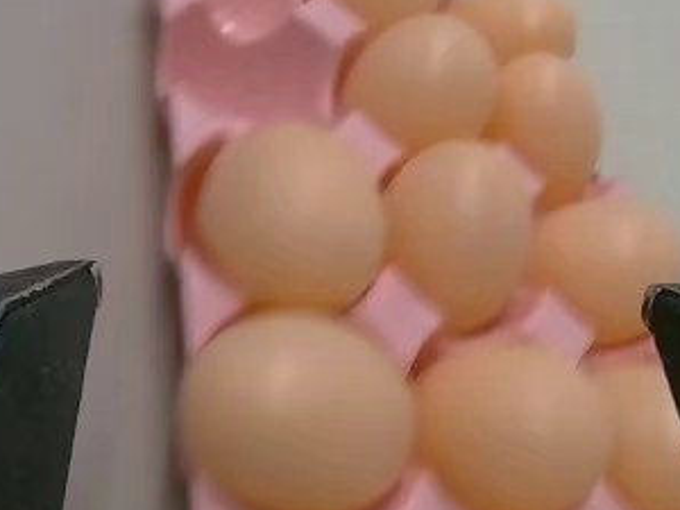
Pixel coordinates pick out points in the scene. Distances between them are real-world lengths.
* **pixel (393, 352)–pixel (549, 456) distance:** 3.9 cm
* **distance from camera to pixel (588, 96):** 26.5 cm
* **camera-to-pixel (182, 119) distance:** 20.3 cm
* **camera depth of pixel (205, 57):** 23.4 cm
* **pixel (180, 200) z distance from camera:** 19.8 cm
* **pixel (549, 456) observed depth:** 18.5 cm
